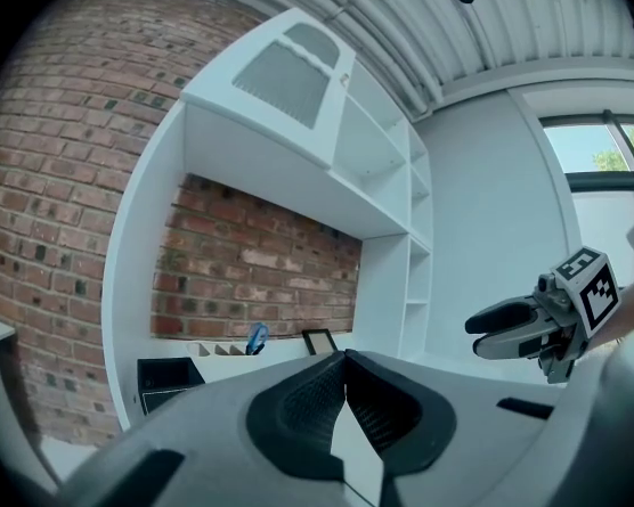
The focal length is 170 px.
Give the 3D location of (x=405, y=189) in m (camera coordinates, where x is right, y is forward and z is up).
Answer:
(0.341, 0.609, 0.258)

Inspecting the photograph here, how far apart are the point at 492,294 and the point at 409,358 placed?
0.585 m

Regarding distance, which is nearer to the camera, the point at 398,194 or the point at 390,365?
the point at 390,365

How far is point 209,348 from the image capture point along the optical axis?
0.340 meters

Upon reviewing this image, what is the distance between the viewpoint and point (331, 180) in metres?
0.376

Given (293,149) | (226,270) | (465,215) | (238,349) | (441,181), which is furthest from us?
(441,181)

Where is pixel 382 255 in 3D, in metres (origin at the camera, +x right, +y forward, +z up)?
(0.258, 0.649, -0.007)

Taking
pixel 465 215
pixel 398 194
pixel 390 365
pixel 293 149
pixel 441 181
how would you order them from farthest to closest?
pixel 441 181, pixel 465 215, pixel 398 194, pixel 293 149, pixel 390 365

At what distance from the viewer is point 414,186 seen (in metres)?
0.759

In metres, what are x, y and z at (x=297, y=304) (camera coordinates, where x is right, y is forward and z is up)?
(-0.076, 0.626, -0.190)

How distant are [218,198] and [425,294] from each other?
90.9 centimetres

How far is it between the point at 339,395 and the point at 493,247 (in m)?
1.126

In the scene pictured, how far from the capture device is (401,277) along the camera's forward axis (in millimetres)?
561

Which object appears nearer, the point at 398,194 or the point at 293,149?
the point at 293,149

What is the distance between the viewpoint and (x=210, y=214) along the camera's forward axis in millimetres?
477

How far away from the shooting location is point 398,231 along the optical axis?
0.597 metres

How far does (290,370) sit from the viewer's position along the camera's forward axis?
79 millimetres

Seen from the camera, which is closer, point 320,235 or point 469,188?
point 320,235

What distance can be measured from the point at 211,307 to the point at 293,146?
0.468 metres

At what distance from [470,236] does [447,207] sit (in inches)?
9.91

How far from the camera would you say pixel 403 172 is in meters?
0.631

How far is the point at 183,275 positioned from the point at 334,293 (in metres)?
0.562

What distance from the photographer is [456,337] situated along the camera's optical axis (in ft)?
2.242
